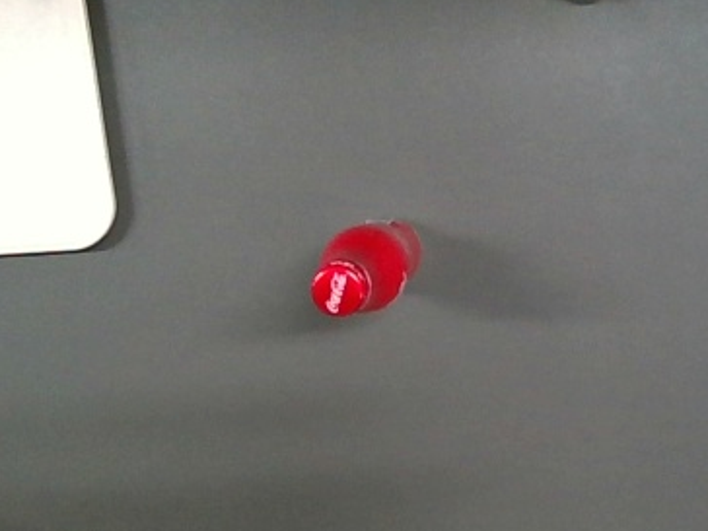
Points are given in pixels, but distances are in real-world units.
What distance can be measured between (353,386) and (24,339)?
257mm

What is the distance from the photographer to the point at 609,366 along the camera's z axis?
55.3 centimetres

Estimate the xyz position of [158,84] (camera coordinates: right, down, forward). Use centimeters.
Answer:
(-13.7, -12.8, 57.4)

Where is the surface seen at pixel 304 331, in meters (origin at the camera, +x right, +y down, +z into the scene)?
(-0.037, 0.051, 0.586)

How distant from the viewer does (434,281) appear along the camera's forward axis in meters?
0.566

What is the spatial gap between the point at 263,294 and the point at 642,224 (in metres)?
0.290

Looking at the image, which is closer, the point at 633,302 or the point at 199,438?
the point at 633,302

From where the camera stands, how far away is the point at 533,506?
57.8 cm

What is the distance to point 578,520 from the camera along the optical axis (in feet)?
1.880

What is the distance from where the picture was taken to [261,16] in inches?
22.01

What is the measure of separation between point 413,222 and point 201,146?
163 millimetres

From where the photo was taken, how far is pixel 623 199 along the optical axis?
0.535 meters

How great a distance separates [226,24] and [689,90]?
13.08 inches

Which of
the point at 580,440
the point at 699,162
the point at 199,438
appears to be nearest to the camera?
the point at 699,162

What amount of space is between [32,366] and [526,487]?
0.400 m

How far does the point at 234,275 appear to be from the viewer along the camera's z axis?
0.589 metres

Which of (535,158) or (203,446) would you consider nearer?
(535,158)

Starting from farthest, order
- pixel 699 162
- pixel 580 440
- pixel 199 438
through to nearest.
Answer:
pixel 199 438
pixel 580 440
pixel 699 162

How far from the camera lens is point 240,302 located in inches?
23.27

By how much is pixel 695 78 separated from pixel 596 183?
0.330 ft

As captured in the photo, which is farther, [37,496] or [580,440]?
[37,496]

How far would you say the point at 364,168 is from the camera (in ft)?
1.845

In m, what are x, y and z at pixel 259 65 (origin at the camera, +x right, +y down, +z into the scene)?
(-0.065, -0.142, 0.563)
